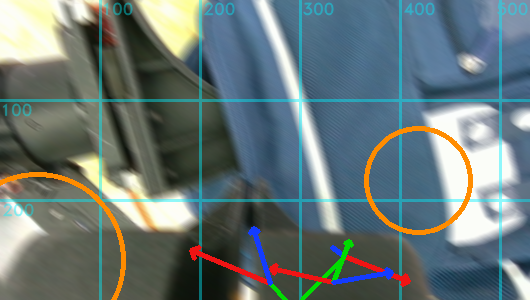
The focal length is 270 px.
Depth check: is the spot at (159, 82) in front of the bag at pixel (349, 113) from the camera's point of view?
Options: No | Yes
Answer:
Yes
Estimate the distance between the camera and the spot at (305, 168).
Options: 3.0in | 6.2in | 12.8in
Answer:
6.2in
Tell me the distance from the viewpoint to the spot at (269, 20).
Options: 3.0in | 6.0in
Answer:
6.0in
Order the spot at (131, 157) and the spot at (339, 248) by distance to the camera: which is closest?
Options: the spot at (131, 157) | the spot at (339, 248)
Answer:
the spot at (339, 248)
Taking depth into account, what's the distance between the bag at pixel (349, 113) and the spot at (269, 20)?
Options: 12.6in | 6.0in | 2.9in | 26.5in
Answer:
2.9in
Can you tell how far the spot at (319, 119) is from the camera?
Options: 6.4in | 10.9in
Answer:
6.4in
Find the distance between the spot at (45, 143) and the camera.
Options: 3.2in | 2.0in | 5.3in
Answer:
5.3in
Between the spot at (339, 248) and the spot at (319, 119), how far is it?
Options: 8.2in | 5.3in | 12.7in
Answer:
5.3in
